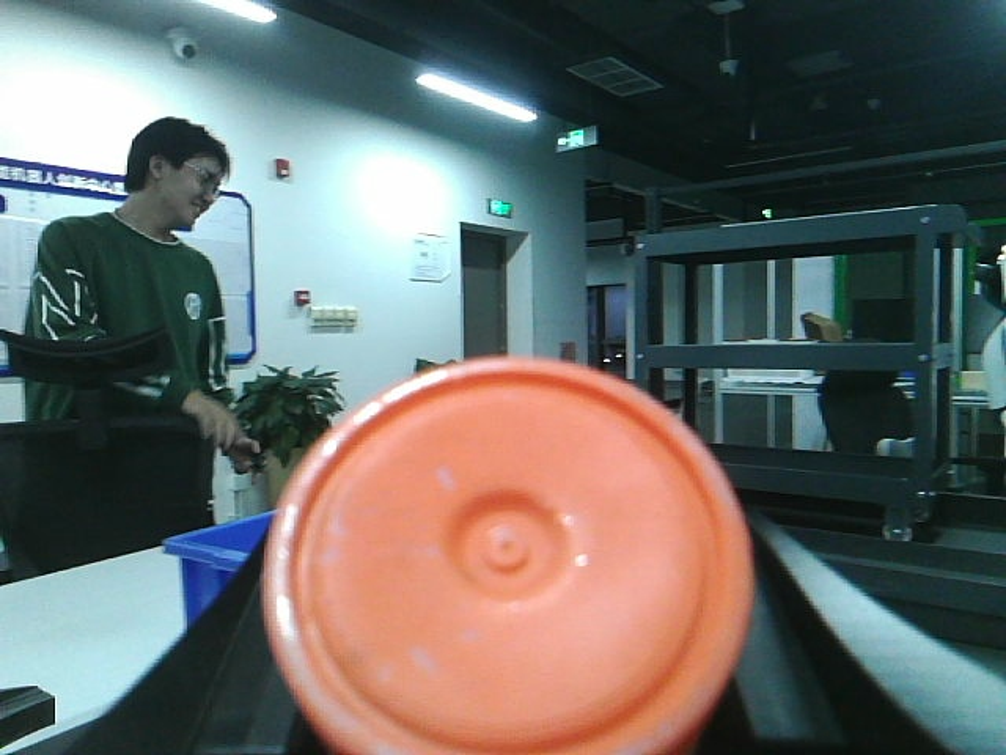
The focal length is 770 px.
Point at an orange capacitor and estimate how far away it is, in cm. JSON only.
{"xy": [508, 554], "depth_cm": 7.6}
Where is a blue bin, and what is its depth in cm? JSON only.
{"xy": [214, 551], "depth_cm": 95.5}
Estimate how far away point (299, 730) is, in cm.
7.1
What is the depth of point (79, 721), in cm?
59.7
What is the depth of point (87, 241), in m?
1.826
